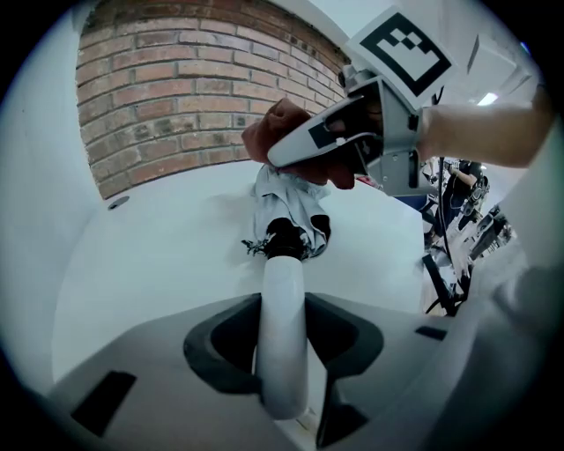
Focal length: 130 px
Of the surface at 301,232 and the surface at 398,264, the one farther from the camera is the surface at 398,264.
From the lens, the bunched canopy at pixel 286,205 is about 13.8 cm away.
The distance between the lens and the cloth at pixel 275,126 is 11.8 cm.
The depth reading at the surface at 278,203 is 13.9 cm.
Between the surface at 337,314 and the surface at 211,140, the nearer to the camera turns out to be the surface at 337,314.
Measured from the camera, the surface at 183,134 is 31.6 cm away.
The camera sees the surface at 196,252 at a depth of 15.1 cm.
